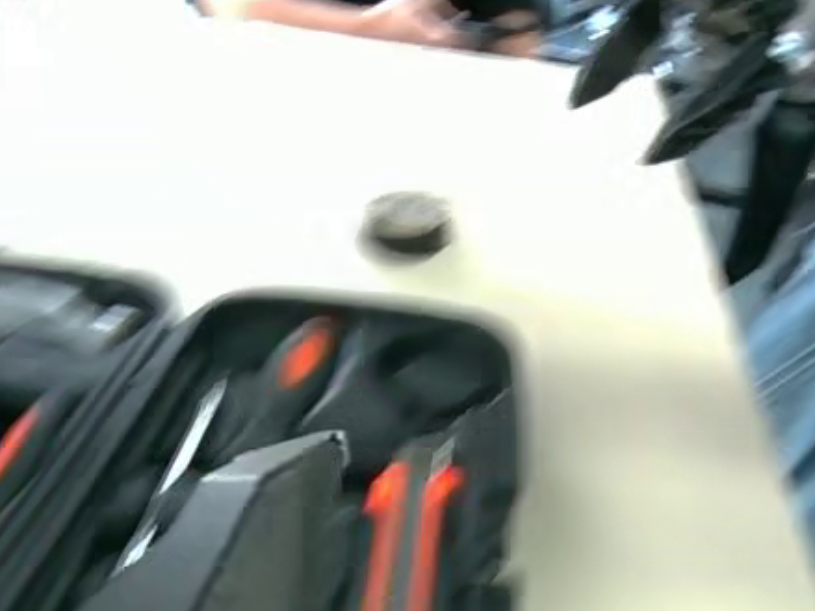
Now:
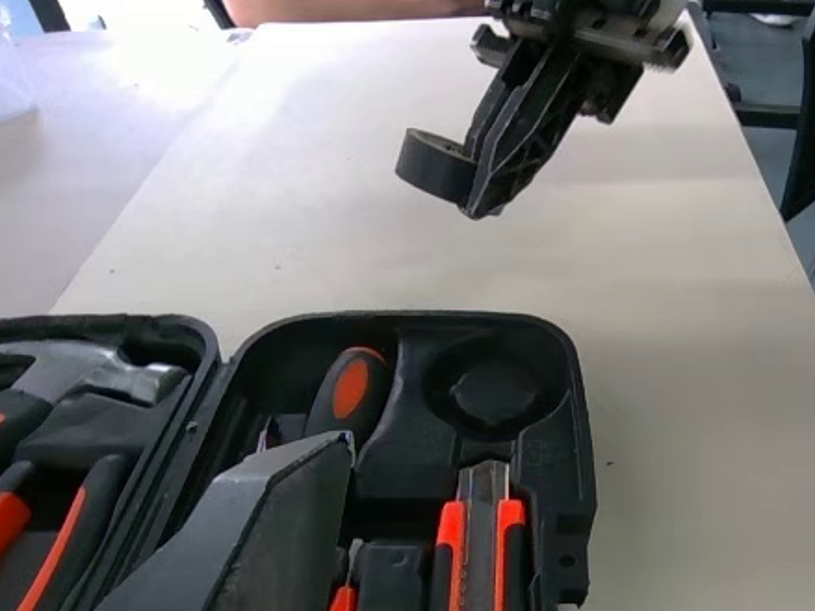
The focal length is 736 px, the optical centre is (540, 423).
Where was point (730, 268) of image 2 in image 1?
[663, 304]
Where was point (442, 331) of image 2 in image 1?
[393, 321]
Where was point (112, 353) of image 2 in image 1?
[59, 302]
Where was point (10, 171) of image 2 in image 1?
out of view
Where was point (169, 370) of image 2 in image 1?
[122, 323]
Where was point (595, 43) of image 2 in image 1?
moved
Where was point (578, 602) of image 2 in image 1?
[497, 567]
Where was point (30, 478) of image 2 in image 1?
out of view
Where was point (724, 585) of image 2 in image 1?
[631, 573]
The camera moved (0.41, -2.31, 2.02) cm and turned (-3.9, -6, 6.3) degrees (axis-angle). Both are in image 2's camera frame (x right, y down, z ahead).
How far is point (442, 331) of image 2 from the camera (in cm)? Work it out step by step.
Same point in image 1: (393, 321)
Lens distortion: small
Corrected for the turn = (393, 321) rotated by (3.9, 6, -6.3) degrees = (458, 284)
Parallax in y = 284 − 331 = -47 px
Pixels from centre = 284 − 423 = -139 px
Depth = (focal length × move down − pixels from centre × move ahead) / parallax = (736 × (-2.31) − (-139) × 2.02) / (-47) = (-1700.16 − (-280.78)) / (-47) = -1419.38 / (-47) = 30.2 cm
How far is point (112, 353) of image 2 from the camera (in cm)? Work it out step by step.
Same point in image 1: (59, 302)
Lens distortion: small
Corrected for the turn = (59, 302) rotated by (3.9, 6, -6.3) degrees = (146, 306)
Parallax in y = 306 − 353 = -47 px
Pixels from centre = 306 − 423 = -117 px
Depth = (focal length × move down − pixels from centre × move ahead) / parallax = (736 × (-2.31) − (-117) × 2.02) / (-47) = (-1700.16 − (-236.34)) / (-47) = -1463.82 / (-47) = 31.1 cm
